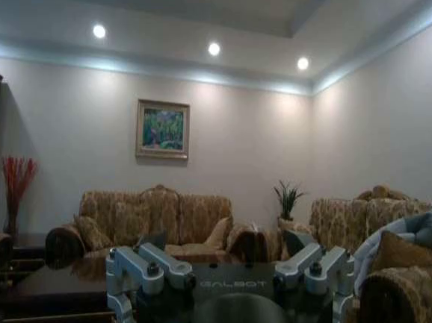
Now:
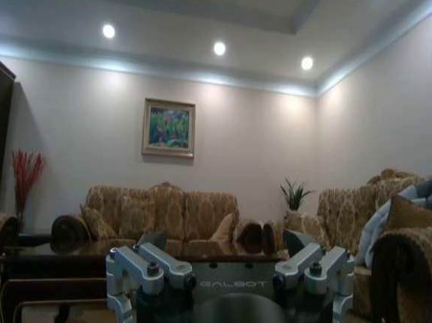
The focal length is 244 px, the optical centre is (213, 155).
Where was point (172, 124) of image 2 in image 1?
[166, 125]
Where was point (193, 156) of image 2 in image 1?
[187, 157]
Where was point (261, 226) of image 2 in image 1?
[255, 234]
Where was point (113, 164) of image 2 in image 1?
[107, 167]
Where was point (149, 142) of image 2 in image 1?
[143, 144]
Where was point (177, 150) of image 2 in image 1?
[171, 151]
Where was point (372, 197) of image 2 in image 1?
[363, 214]
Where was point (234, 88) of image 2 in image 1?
[229, 87]
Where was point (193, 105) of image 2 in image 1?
[188, 106]
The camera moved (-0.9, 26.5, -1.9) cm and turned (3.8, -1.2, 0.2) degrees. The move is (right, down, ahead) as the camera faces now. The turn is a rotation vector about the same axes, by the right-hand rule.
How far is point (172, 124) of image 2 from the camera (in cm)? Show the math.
In image 1: (166, 125)
Lens distortion: small, but non-square pixels can throw off triangulation
Depth ~ 375.5 cm
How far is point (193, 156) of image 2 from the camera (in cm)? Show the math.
In image 1: (187, 157)
Lens distortion: small
Corrected for the turn = (187, 157) rotated by (-3.8, 1.2, -0.2) degrees = (192, 173)
Parallax in y = 173 - 156 = 17 px
Pixels from centre = 173 - 155 = 18 px
Depth = (focal length * move down - pixels from centre * move ahead) / parallax = (244 * 26.5 - 18 * (-1.9)) / 17 = (6466 - (-34.2)) / 17 = 6500.2 / 17 = 382.4 cm
